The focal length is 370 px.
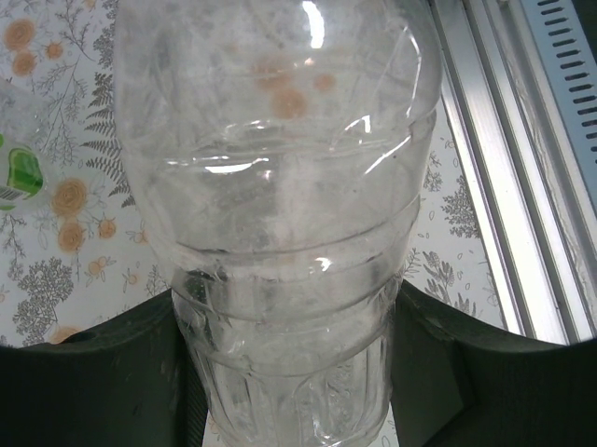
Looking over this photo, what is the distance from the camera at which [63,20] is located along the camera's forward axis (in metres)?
0.409

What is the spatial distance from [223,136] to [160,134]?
6.6 cm

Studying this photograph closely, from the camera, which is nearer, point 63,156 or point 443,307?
point 443,307

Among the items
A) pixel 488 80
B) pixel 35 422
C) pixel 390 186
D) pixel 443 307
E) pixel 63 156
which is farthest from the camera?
pixel 63 156

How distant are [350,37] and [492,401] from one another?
31.9 centimetres

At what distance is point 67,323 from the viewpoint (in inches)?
13.36

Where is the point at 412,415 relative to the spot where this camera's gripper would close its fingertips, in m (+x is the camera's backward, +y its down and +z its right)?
(0.056, 0.031, 0.029)

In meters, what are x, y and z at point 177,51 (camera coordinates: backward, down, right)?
(-0.357, -0.170, -0.115)

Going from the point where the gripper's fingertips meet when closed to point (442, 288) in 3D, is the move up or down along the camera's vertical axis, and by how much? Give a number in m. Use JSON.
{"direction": "down", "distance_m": 0.033}

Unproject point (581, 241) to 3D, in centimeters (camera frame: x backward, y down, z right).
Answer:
(-28.7, 1.4, 22.7)

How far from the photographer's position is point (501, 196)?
30.3 cm

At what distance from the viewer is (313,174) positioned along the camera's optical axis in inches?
12.32

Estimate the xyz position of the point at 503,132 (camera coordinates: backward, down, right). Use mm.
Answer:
(-312, -79, 180)

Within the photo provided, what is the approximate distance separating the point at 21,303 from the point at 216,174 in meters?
0.228

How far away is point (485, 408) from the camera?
0.190 ft

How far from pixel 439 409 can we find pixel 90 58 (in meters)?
0.463

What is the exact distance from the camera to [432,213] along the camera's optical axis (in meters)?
0.308

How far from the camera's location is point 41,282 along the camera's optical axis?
351 mm

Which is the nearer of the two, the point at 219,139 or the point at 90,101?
the point at 219,139

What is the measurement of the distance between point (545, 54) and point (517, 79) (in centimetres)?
3.3

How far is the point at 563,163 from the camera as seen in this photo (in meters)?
0.300

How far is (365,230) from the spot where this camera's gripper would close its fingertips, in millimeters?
164

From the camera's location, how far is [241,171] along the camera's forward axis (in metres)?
0.333

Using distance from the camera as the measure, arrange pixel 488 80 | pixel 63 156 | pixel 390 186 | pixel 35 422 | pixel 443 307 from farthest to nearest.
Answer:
1. pixel 63 156
2. pixel 488 80
3. pixel 390 186
4. pixel 443 307
5. pixel 35 422

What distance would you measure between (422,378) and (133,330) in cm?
6.7

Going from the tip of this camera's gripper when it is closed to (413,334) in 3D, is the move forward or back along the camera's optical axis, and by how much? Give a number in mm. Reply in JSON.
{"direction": "back", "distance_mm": 58}

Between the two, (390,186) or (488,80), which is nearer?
(390,186)
